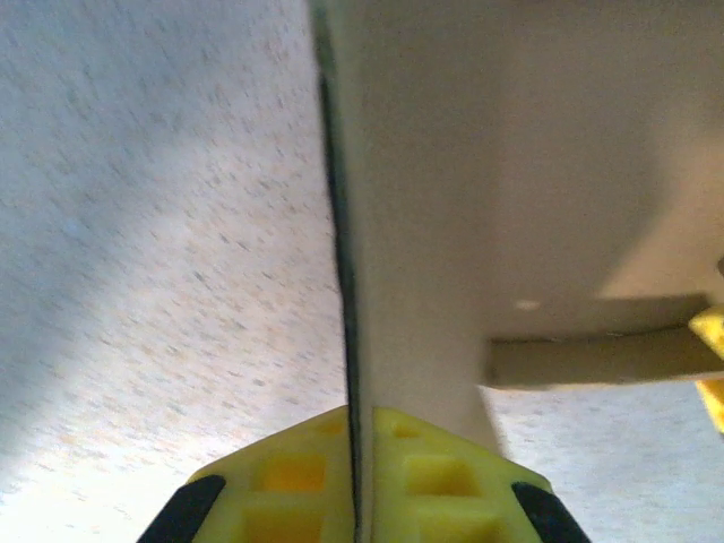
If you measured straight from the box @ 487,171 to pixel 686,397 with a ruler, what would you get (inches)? 11.1 inches.
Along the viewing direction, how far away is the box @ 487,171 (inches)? 9.6 inches.
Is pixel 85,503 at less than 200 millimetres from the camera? No.
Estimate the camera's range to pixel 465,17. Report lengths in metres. 0.221 metres.
